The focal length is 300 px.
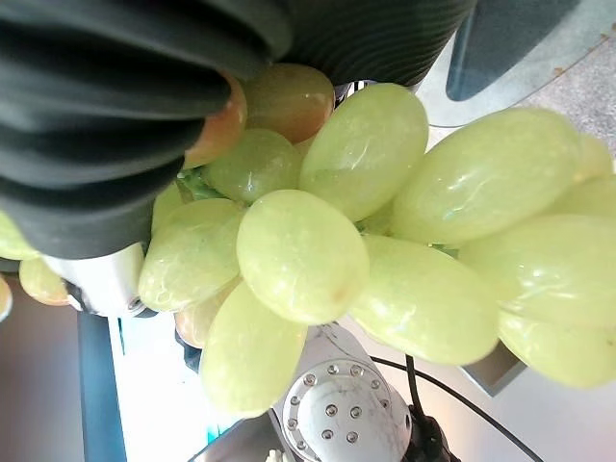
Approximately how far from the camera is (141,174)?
6.6cm

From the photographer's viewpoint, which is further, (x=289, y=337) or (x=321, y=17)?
(x=321, y=17)

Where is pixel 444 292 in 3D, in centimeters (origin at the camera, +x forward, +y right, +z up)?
(6.5, 3.2, -0.9)

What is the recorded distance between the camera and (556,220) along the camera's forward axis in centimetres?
6.1

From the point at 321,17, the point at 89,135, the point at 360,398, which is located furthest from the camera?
the point at 360,398

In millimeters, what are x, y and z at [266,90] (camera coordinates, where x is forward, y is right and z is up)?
(92, -9, 48)

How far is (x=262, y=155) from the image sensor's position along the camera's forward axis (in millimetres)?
76

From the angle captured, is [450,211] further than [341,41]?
No

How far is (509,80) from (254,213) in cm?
65.6

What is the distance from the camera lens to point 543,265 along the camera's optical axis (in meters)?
0.06

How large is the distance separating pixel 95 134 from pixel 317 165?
45 mm

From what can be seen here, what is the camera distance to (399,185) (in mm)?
71

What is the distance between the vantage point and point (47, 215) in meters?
0.06

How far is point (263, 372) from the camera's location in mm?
70

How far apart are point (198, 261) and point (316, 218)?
0.03m

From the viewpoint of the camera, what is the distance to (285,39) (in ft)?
0.22

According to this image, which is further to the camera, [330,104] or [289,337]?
[330,104]

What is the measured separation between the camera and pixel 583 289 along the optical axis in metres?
0.06

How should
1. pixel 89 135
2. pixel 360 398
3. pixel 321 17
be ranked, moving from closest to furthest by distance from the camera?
pixel 89 135, pixel 321 17, pixel 360 398

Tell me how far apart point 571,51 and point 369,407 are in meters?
0.57

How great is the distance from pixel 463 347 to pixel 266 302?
0.137 ft

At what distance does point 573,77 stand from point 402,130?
591mm

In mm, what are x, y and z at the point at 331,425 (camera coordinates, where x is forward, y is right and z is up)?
(154, 18, -89)
